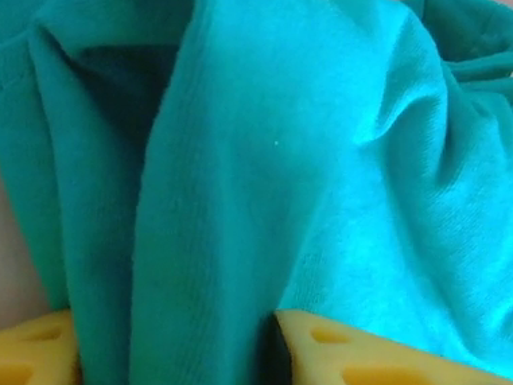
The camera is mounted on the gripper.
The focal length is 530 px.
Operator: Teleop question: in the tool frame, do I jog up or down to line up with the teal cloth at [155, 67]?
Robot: Up.
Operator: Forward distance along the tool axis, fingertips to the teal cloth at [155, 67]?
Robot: 0.007 meters.
